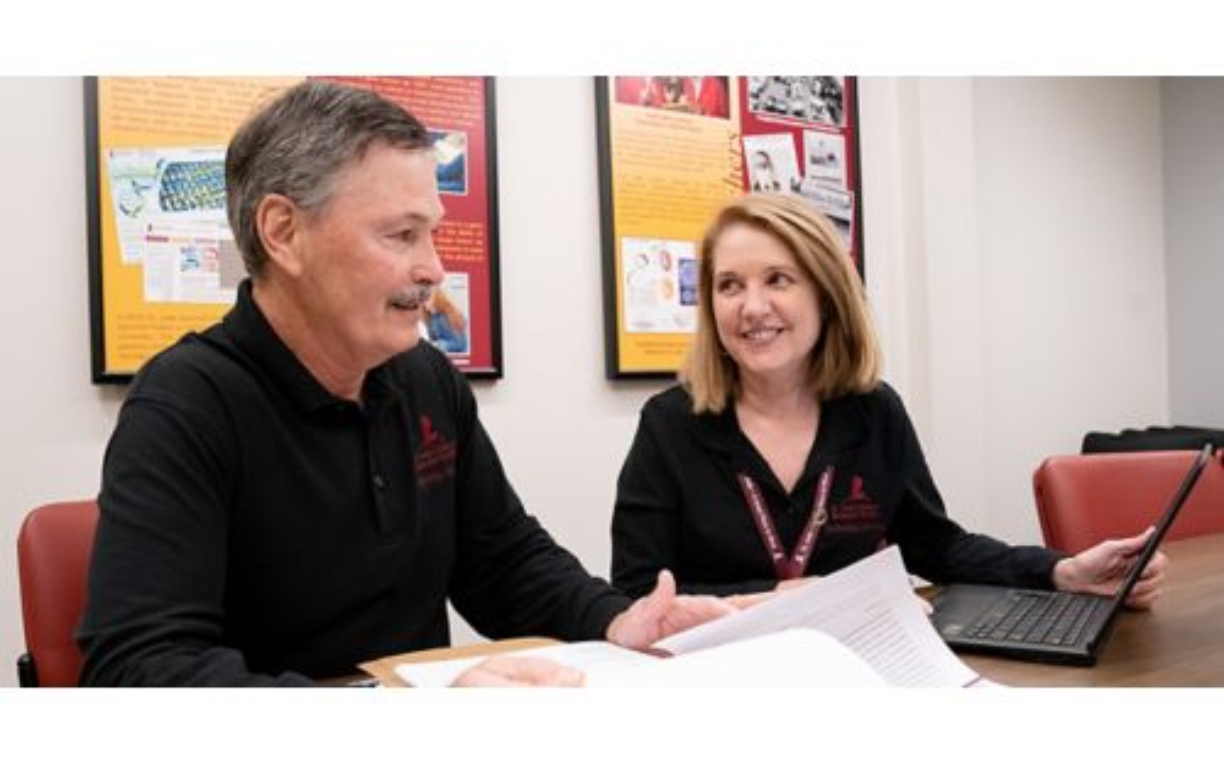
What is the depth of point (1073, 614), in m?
1.092
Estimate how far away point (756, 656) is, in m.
0.804
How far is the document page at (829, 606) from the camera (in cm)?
93.5
